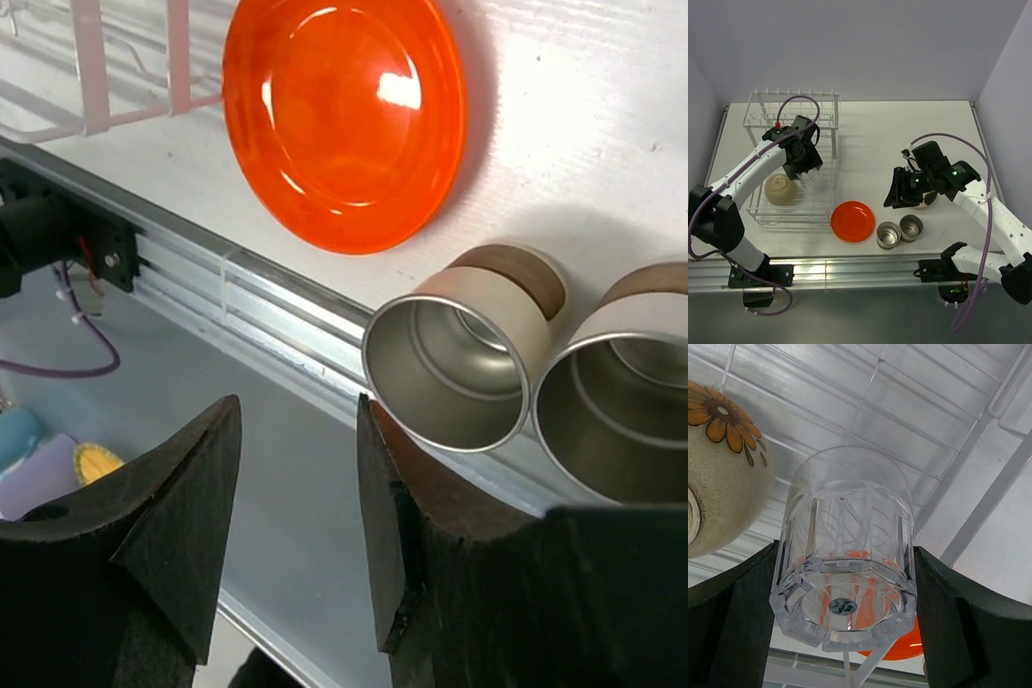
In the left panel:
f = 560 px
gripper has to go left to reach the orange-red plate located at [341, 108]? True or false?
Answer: False.
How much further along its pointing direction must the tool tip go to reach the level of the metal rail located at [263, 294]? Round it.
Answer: 8 in from the fingertips.
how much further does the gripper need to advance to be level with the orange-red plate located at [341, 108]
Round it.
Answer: Roughly 8 in ahead of the tips.
